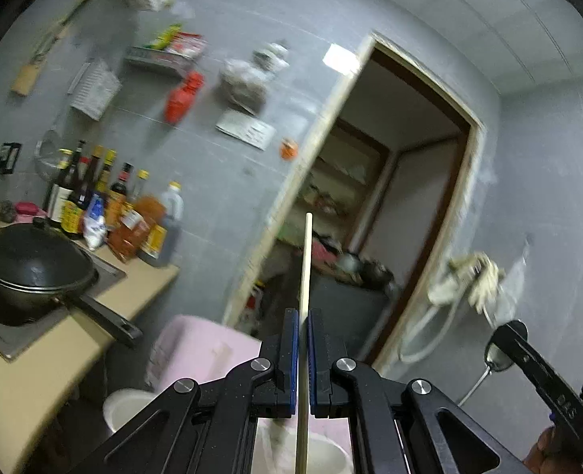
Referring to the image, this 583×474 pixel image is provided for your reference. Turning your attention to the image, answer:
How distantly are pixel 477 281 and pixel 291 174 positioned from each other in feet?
2.636

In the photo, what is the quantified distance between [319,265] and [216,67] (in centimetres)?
113.8

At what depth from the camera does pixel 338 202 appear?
2.231 meters

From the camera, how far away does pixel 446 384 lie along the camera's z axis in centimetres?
70.8

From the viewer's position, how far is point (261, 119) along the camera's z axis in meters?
0.754

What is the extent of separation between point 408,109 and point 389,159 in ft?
2.082

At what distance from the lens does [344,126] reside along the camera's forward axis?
205.2 cm

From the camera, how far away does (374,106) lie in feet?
5.809

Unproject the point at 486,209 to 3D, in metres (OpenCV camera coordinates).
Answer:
(0.922, -0.150, 0.894)

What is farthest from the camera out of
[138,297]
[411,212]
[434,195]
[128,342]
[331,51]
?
[411,212]

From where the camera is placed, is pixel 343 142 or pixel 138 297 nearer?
pixel 138 297

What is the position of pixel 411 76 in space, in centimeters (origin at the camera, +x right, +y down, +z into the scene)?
(57.3, -79.7, 91.0)

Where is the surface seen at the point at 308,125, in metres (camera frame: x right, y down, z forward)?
(0.057, -0.386, 0.789)

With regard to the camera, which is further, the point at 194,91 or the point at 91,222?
the point at 194,91

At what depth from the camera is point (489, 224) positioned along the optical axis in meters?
0.856

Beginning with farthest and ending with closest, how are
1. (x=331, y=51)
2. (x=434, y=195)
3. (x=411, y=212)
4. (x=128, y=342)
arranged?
(x=411, y=212)
(x=434, y=195)
(x=331, y=51)
(x=128, y=342)

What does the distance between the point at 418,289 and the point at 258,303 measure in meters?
1.195

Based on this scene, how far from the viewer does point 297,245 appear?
2086 mm

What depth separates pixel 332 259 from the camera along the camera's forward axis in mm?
1774

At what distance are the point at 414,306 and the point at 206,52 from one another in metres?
1.346

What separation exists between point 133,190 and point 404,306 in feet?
3.904

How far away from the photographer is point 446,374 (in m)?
0.738
